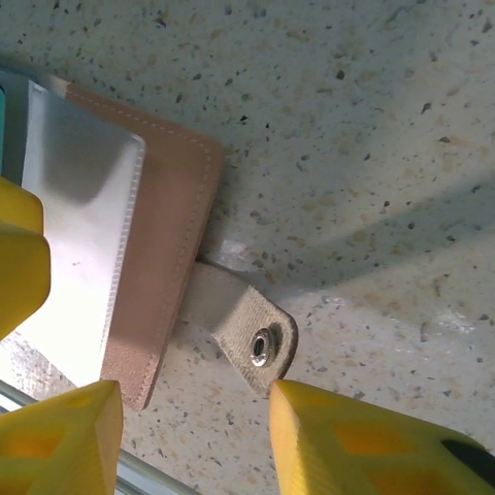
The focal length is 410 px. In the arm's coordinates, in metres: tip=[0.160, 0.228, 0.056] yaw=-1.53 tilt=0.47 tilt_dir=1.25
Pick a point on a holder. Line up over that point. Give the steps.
Holder: at (162, 237)
Where the gripper would land: (240, 338)
Offset right in the image ≈ -0.031 m
Offset up in the image ≈ 0.026 m
Image right, in the arm's axes = (cos(yaw), sin(yaw)) = (cos(-1.53), sin(-1.53)) = (0.041, -0.999)
Image up, in the arm's axes = (-sin(yaw), cos(yaw)) = (0.999, 0.041)
Move = offset right × image right + offset up × image up = -0.031 × (0.041, -0.999) + 0.026 × (0.999, 0.041) = (0.025, 0.032) m
Target = tip + move = (0.160, 0.228) + (0.025, 0.032) = (0.185, 0.260) m
Distance to move = √(0.025² + 0.032²) = 0.041 m
Lined up to begin with (within 0.02 m)? 0.041 ≥ 0.02, so no
